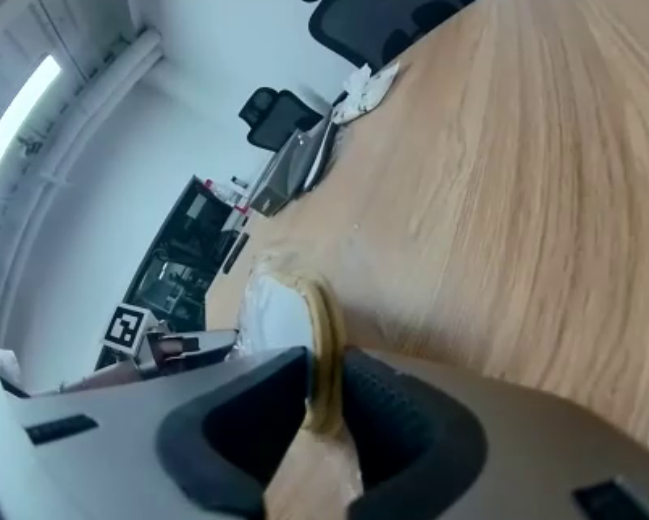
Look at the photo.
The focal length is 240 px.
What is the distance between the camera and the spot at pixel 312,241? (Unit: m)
0.33

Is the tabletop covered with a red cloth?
No, it's bare wood grain.

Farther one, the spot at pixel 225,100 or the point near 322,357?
spot at pixel 225,100

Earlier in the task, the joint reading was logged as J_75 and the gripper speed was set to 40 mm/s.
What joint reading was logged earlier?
J_75

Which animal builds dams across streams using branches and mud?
The beaver

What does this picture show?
A gripper with dark fingers holds a white and yellowish-tan item in clear plastic at a wood-grain table, with black office chairs, a dark screen and other items in the background.

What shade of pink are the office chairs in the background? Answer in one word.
Black

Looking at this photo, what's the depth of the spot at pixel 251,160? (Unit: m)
2.68

